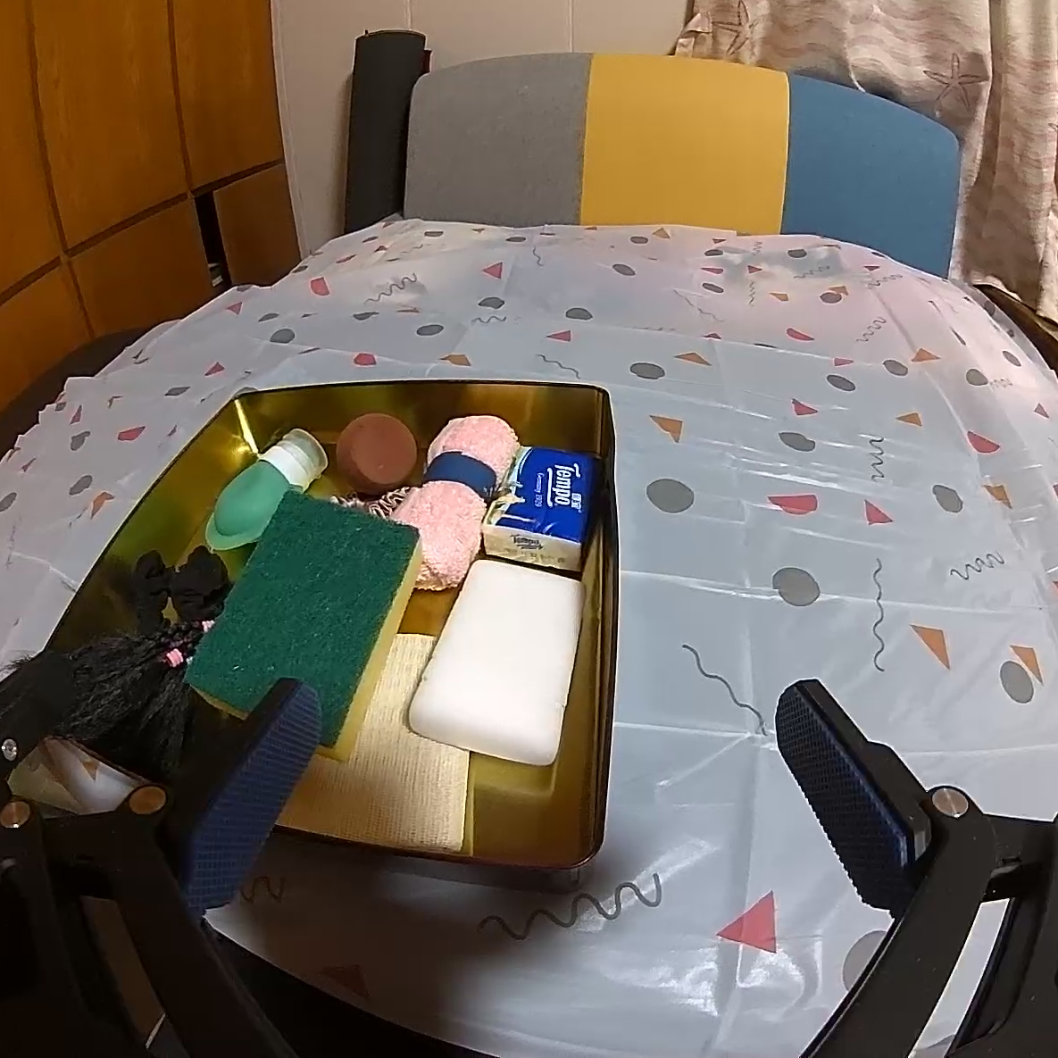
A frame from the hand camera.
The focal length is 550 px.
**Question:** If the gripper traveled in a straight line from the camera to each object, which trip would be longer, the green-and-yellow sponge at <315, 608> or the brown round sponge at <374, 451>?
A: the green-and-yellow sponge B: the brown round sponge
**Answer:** B

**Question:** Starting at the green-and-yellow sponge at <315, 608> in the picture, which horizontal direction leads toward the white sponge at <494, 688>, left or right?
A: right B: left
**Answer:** A

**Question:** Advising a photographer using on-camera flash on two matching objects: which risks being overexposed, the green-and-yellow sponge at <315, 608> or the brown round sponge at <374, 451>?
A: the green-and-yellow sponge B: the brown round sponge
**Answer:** A

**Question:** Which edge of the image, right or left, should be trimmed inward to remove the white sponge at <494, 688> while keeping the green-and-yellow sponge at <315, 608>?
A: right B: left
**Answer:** A

